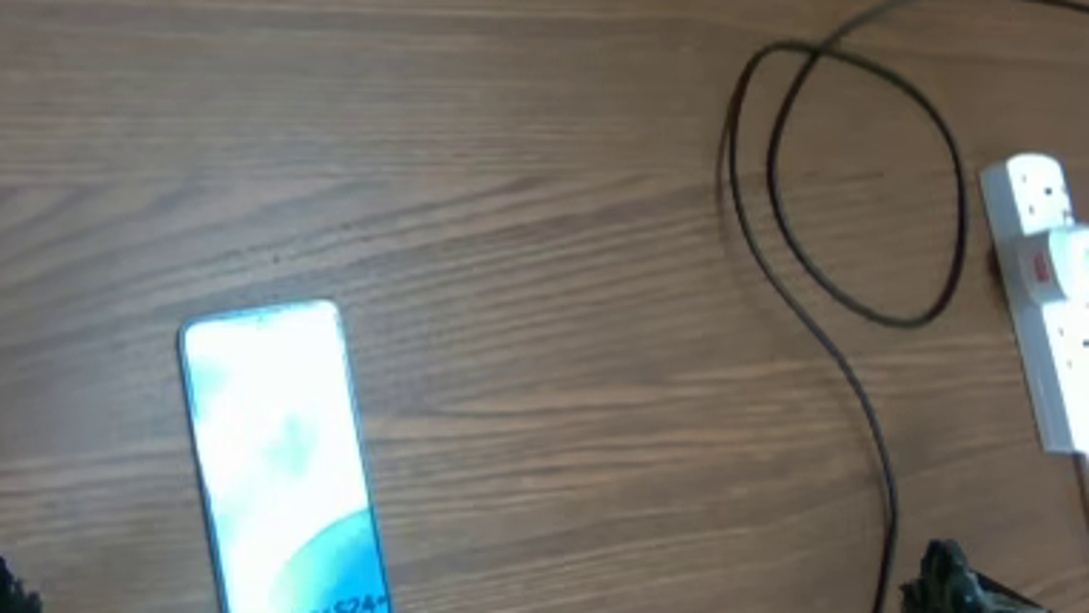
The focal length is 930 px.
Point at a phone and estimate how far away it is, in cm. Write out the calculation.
Location: (266, 374)
Edge pixels: (204, 496), (367, 468)
Size in pixels = √((367 − 204)² + (496 − 468)²) = 165 px
True size ≈ 7.5 cm
Distance from the camera = focal length × true size ÷ size in pixels = 930 × 7.5 ÷ 165 = 42.3 cm
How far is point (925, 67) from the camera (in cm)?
66.0
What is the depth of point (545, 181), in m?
0.521
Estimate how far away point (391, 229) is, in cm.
47.9
